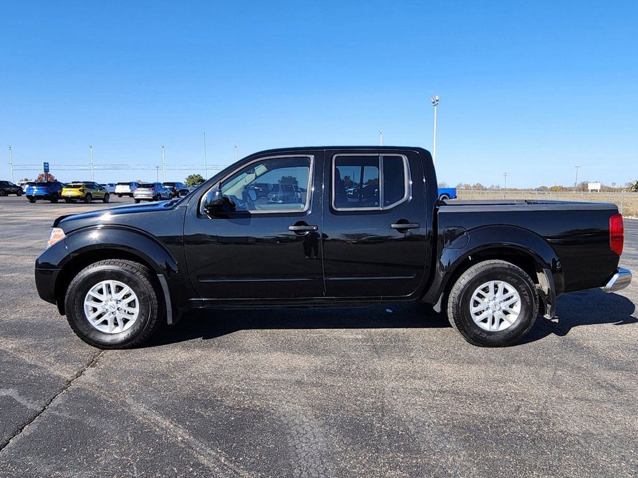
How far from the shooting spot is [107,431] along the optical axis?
2763mm

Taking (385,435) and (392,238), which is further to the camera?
(392,238)

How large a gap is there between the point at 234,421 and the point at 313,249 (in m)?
1.71

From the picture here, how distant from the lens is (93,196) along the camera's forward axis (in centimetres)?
3440

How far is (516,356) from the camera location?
396 cm

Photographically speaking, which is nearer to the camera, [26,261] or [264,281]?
[264,281]

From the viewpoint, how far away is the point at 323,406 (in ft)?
10.1

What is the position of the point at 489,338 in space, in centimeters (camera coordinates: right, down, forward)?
(164, 96, 415)

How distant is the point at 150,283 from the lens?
13.4 ft

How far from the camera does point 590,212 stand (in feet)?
13.9

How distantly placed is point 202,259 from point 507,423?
2832 mm

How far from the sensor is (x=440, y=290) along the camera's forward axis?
424 cm

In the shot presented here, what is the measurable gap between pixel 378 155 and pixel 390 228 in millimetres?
765

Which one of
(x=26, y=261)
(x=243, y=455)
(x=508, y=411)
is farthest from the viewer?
(x=26, y=261)

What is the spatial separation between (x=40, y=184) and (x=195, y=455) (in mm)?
36232

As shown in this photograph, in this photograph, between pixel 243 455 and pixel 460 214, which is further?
pixel 460 214

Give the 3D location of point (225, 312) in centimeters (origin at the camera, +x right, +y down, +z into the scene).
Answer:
(-116, 92, 537)

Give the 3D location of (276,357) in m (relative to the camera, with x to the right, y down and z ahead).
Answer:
(-0.39, 1.08, 3.93)

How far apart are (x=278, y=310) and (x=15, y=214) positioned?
20625 millimetres

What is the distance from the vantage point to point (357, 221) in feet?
13.4

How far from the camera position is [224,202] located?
405cm

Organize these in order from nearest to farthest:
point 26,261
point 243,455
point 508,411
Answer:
point 243,455
point 508,411
point 26,261

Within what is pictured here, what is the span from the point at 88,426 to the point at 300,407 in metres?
1.40
